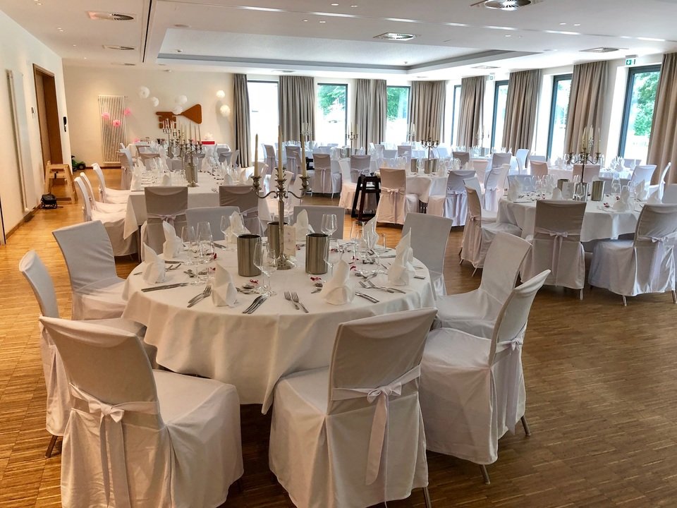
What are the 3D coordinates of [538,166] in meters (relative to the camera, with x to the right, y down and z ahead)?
(3.65, -1.61, 9.81)

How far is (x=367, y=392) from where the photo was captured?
2096 millimetres

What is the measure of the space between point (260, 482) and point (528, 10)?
663cm

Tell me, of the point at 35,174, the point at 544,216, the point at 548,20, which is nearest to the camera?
the point at 544,216

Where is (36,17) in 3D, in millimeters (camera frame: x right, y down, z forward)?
(-4570, -3578, 8117)

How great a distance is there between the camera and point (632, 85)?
12.1 metres

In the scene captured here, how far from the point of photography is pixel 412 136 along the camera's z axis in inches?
590

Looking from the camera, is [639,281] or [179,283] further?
[639,281]

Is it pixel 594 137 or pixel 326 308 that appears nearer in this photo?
pixel 326 308

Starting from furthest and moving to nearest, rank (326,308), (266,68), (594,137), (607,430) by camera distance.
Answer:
(266,68)
(594,137)
(607,430)
(326,308)

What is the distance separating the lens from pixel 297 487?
2240 millimetres

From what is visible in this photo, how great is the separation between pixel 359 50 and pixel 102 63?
756 cm

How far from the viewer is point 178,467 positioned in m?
2.07

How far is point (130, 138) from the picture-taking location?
17.5m

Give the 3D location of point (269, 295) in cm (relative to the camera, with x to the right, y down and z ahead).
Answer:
(-34, 20, 264)

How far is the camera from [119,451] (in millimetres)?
2064

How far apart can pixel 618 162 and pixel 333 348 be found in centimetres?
992

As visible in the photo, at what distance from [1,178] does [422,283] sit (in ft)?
22.7

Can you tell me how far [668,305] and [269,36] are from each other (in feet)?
29.1

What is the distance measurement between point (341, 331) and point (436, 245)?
7.51 feet

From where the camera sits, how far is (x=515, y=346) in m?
2.68

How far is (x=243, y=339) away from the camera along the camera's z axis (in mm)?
2428

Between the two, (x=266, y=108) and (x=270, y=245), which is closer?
(x=270, y=245)
